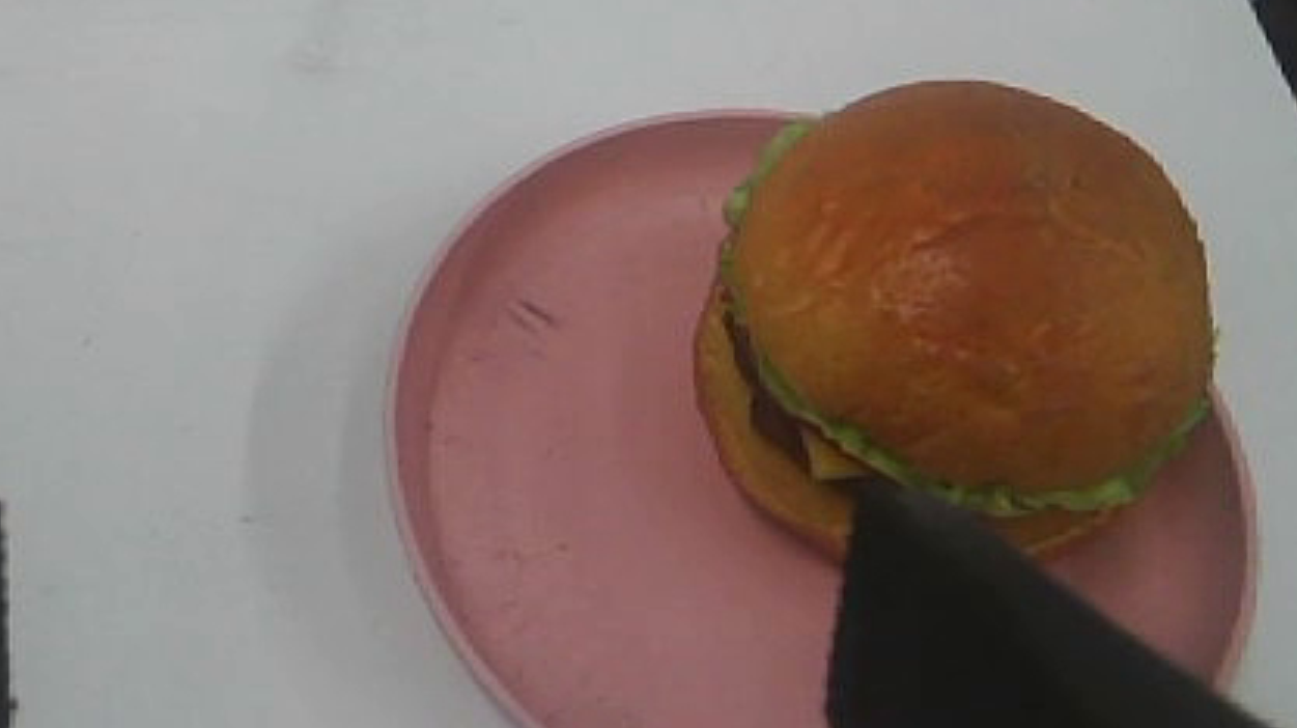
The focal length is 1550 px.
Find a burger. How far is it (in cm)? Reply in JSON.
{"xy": [968, 294], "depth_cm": 31.9}
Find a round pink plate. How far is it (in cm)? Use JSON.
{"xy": [567, 546], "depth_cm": 38.7}
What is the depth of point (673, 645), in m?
0.371
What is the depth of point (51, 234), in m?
0.455
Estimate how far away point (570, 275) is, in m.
0.437
